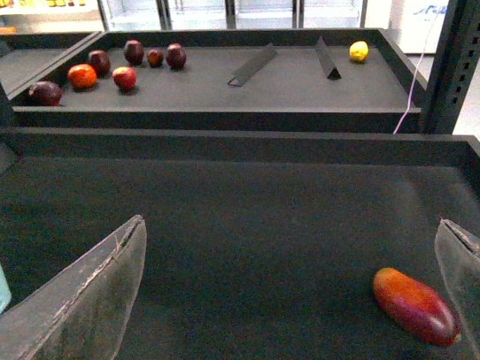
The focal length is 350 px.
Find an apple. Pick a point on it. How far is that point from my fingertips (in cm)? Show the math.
Where the fingertips would meet: at (289, 231), depth ~ 10.0 cm
Apple: at (125, 79), depth ~ 115.3 cm
Forward = object depth - fingertip depth = 115.3 - 10.0 = 105.3 cm
Right of the fingertips ~ -45.5 cm
Down from the fingertips ~ -26.2 cm
Total distance = sqrt(forward**2 + right**2 + down**2) = sqrt(105.3**2 + (-45.5)**2 + (-26.2)**2) = 117.7 cm
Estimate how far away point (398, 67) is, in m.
1.158
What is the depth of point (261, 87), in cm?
113.9
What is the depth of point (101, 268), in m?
0.074
